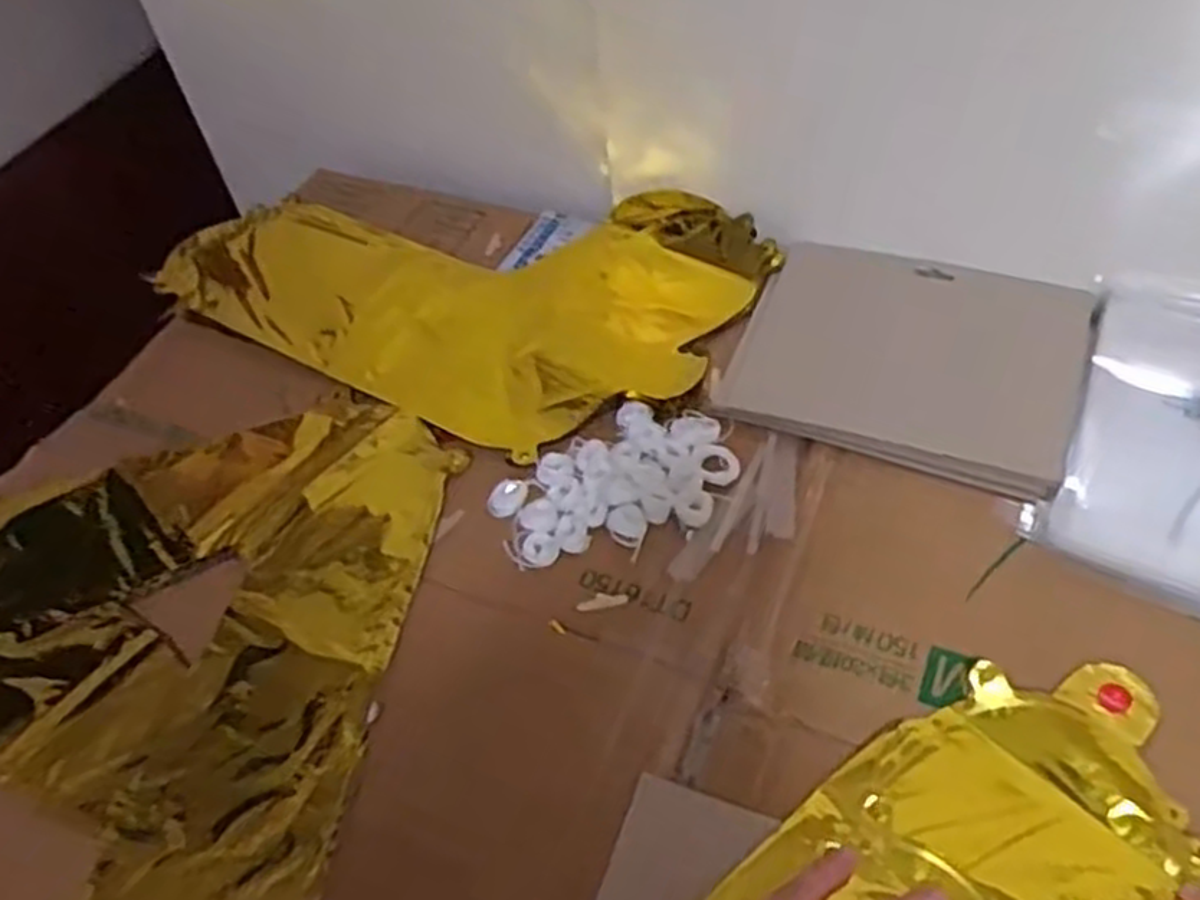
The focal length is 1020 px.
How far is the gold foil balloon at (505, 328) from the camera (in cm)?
72.1
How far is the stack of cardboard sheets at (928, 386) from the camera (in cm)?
64.5
